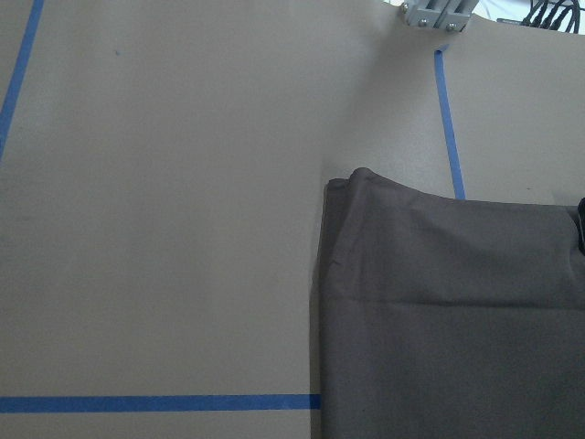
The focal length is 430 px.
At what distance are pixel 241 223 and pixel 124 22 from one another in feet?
0.762

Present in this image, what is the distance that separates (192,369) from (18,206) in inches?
7.23

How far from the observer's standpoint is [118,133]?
0.361 metres

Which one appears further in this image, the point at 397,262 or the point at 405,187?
the point at 405,187

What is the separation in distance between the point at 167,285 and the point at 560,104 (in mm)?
443

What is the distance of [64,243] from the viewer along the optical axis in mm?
321

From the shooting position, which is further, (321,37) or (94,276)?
(321,37)

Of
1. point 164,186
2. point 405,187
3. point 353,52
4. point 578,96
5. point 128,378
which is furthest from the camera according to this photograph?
point 578,96

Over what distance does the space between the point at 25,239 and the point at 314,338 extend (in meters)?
0.230

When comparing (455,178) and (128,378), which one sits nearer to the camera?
(128,378)

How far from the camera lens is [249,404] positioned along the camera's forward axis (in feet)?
0.983

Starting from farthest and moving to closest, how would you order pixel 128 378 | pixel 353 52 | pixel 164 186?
pixel 353 52, pixel 164 186, pixel 128 378

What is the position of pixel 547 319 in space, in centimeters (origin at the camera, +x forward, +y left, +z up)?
(36.0, -21.6, -8.3)

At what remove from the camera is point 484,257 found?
37.3 centimetres

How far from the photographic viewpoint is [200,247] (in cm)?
33.6

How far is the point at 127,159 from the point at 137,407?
19.2 centimetres

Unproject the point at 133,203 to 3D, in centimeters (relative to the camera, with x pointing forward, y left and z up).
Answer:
(34.1, 12.7, 1.5)

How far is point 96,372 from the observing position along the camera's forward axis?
11.50 inches

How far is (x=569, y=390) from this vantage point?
34.0 cm

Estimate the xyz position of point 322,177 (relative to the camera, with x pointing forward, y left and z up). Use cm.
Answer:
(37.8, -2.6, 3.9)

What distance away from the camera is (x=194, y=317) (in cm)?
31.6

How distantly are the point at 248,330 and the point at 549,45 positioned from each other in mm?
470

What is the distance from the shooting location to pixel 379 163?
394 millimetres
